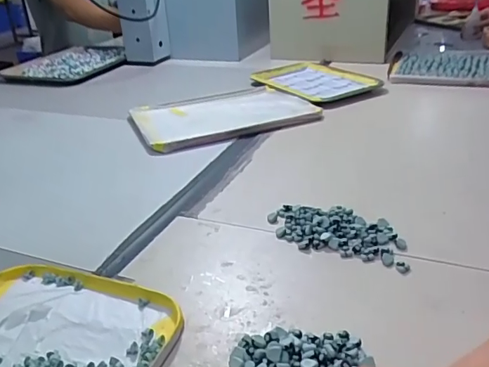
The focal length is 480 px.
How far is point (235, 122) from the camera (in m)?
0.853
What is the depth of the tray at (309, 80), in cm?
101.3
